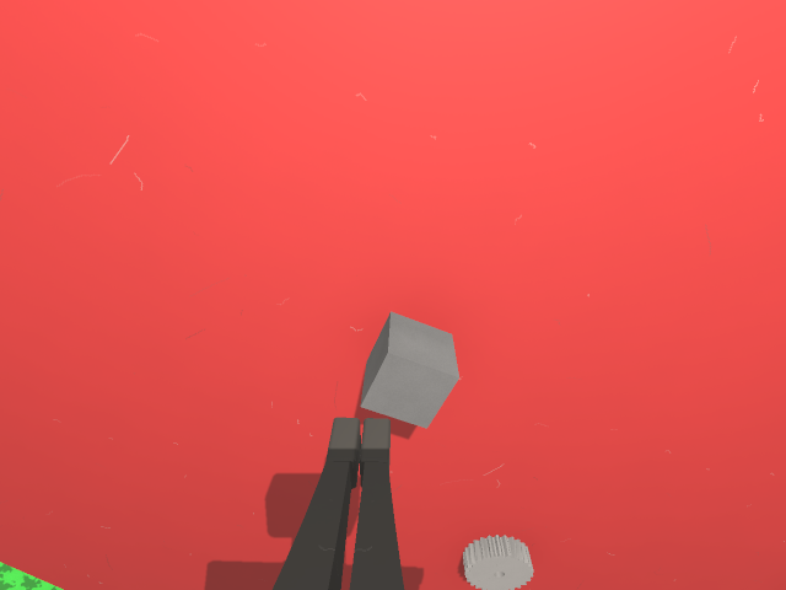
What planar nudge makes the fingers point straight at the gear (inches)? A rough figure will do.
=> Right: 3 inches and down: 9 inches
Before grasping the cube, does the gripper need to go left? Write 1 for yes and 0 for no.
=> 0
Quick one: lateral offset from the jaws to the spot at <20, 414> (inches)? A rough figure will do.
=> Left: 9 inches
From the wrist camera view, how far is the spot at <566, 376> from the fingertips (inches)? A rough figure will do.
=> 6 inches
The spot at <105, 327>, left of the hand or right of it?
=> Left
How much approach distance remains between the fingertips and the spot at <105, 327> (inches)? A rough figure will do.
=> 4 inches
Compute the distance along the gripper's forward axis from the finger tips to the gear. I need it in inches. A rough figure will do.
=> 3 inches
